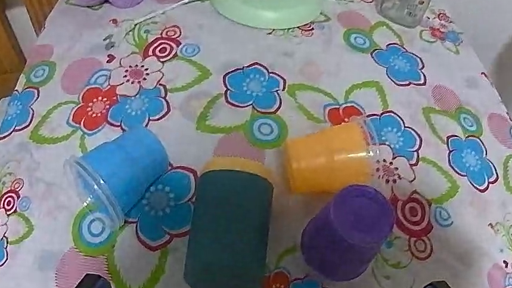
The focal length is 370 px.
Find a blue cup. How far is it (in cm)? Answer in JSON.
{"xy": [121, 170], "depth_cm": 29.8}
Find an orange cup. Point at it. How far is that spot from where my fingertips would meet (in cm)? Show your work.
Where the fingertips would meet: pixel (261, 266), depth: about 13.1 cm
Orange cup: pixel (328, 156), depth: about 32.7 cm
Ahead = object depth - fingertip depth = 32.7 - 13.1 = 19.6 cm
Right of the fingertips: about 6.0 cm
Down from the fingertips: about -4.8 cm
Total distance = sqrt(ahead^2 + right^2 + down^2) = sqrt(19.6^2 + 6.0^2 + (-4.8)^2) = 21.1 cm
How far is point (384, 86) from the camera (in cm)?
46.6
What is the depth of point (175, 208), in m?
0.35
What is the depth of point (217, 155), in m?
0.39
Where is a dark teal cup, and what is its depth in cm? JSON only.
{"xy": [226, 234], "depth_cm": 28.6}
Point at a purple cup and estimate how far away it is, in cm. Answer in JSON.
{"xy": [346, 234], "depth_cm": 26.6}
